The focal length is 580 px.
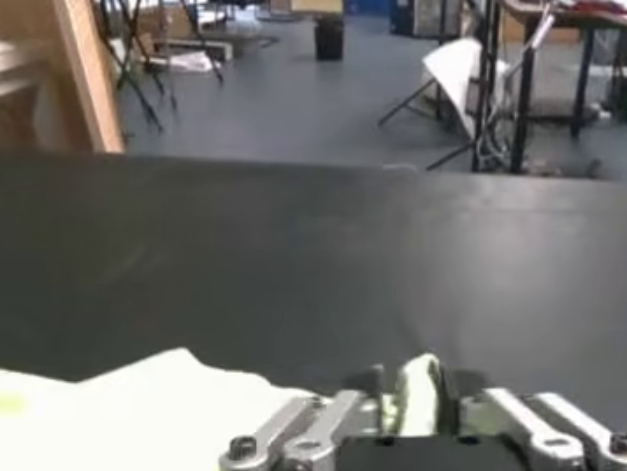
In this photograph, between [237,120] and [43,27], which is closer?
[43,27]

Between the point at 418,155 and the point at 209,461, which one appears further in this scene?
the point at 418,155

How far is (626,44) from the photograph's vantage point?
10.643 feet

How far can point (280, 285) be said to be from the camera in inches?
13.33

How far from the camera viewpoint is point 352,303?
12.51 inches

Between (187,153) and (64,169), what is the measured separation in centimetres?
255.6

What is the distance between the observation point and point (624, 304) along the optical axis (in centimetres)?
29.9

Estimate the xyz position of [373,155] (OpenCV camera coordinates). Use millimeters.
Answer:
(304, -395, 2868)

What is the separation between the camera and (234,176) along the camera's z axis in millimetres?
486

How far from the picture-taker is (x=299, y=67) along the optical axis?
15.526ft

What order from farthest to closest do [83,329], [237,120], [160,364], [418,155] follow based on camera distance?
[237,120] → [418,155] → [83,329] → [160,364]

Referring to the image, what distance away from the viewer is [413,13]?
233.10 inches

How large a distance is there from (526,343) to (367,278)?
10.1cm

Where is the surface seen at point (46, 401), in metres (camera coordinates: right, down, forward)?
(-0.111, 0.070, 0.257)

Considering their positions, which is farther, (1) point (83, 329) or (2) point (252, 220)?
(2) point (252, 220)

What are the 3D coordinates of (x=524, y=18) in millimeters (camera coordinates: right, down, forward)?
(720, -740, 1904)

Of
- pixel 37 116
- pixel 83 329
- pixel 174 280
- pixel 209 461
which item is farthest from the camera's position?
pixel 37 116

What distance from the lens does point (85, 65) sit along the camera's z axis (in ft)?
3.37

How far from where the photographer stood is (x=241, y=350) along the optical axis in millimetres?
289

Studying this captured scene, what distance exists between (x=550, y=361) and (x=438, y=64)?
287.4cm

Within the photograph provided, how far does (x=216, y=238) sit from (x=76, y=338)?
4.51 inches

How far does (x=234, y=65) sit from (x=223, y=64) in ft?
0.41

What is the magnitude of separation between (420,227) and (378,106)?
11.145 feet
